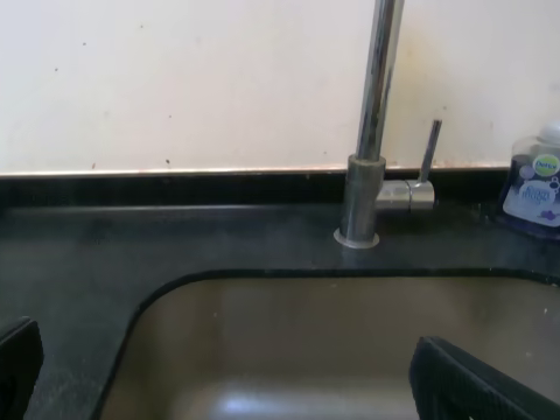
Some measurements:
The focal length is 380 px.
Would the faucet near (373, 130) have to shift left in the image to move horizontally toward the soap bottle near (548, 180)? no
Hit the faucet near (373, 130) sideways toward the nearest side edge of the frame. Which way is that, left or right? right
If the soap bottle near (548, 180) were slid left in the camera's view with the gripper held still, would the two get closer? yes
